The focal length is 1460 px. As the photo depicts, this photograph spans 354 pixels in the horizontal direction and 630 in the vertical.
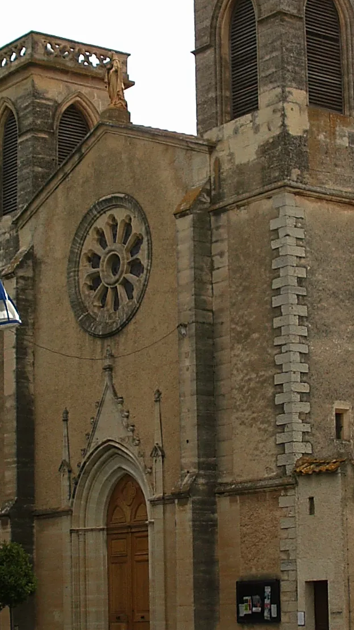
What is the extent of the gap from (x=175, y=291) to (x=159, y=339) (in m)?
1.18

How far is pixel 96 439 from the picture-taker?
34.2 meters

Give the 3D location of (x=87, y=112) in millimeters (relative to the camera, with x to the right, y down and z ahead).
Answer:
(-2562, -5744, 41301)

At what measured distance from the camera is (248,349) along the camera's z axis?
3033 cm

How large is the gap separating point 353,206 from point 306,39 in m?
3.85

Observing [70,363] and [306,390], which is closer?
[306,390]

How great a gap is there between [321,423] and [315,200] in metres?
4.71

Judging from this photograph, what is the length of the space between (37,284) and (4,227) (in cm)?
363

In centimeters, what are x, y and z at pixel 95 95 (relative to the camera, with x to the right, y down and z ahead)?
(-233, -628, 4152)

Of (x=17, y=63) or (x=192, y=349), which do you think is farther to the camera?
(x=17, y=63)

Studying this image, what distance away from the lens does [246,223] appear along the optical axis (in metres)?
30.8

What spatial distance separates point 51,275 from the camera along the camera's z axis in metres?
37.4

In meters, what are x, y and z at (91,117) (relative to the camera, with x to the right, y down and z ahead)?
(-2.45, -5.62, 41.34)

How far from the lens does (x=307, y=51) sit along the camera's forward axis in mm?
31752

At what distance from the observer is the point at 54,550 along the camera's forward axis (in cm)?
3567

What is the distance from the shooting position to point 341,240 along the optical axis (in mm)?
30901

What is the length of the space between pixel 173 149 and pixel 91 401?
6.38m

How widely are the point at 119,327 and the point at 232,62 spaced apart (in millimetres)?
6693

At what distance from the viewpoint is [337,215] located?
1219 inches

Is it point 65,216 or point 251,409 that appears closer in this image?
point 251,409

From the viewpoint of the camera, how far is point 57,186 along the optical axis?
123 feet
